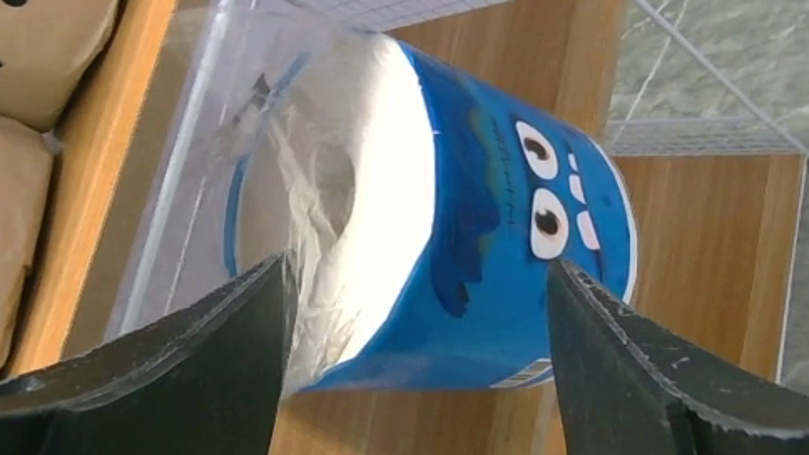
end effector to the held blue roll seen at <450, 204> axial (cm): 2.3
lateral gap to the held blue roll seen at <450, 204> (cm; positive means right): +0.6
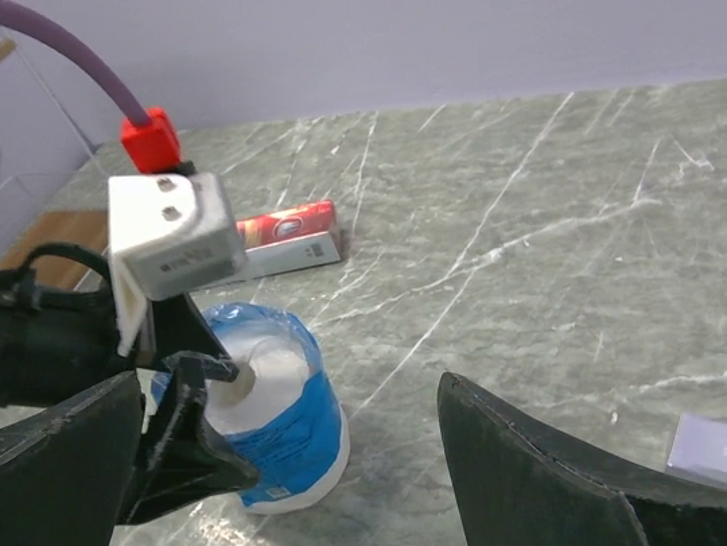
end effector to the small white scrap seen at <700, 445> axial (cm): 5.5
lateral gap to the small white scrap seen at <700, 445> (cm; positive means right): +22.6
